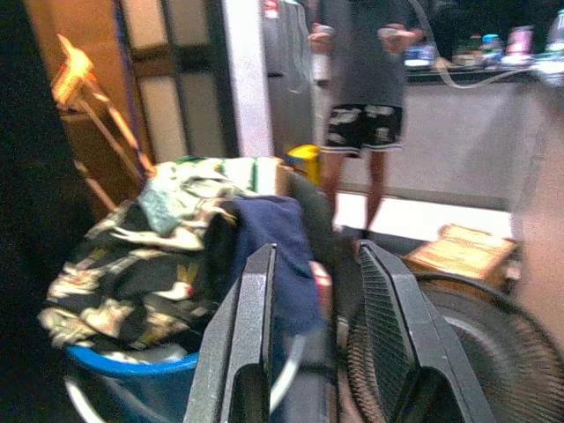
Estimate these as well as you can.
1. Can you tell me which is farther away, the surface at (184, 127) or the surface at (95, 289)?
The surface at (184, 127) is the more distant one.
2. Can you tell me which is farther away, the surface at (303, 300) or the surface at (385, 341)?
The surface at (303, 300) is the more distant one.
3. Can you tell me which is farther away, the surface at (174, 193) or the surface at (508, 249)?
The surface at (508, 249) is the more distant one.
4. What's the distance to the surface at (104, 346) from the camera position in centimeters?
It's 40.3 cm away.
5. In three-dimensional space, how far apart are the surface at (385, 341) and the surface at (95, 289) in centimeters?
The distance is about 43.7 cm.
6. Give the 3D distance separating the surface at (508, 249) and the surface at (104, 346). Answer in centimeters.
Approximately 127.1 cm.
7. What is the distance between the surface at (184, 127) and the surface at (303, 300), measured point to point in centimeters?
Around 76.5 cm.
